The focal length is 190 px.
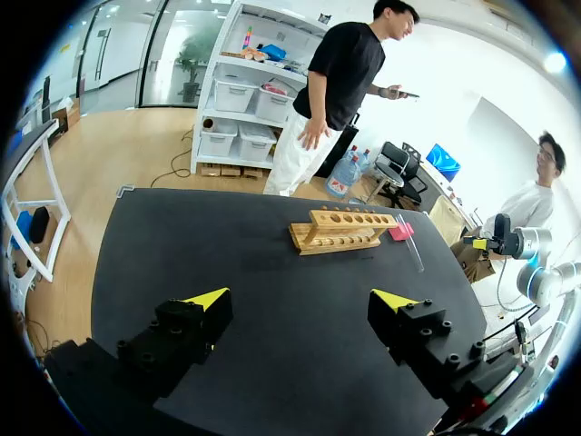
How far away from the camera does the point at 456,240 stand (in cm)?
151.4

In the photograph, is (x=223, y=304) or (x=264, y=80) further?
(x=264, y=80)

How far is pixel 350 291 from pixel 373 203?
2148mm

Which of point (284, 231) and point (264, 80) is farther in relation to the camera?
point (264, 80)

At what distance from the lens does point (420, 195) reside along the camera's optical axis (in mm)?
2438

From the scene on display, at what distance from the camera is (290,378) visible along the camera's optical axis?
197 mm

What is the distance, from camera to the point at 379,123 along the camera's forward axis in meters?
2.043

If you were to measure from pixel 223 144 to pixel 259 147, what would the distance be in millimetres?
301

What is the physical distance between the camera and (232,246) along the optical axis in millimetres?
309

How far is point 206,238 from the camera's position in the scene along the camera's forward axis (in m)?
0.296

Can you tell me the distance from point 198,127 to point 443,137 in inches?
129.39

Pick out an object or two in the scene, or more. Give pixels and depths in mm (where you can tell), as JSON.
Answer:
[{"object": "tube", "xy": [410, 243], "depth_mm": 564}, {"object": "rack", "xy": [344, 230]}]

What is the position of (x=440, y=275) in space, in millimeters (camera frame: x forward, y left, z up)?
(531, -508, -193)

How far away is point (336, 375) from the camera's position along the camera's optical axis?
0.219 m

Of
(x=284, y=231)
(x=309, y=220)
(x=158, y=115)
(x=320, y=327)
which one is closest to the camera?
(x=320, y=327)

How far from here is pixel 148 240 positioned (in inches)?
9.39

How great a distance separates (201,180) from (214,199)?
131.5cm

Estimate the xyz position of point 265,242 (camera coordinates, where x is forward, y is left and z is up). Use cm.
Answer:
(34.3, 6.2, -3.8)
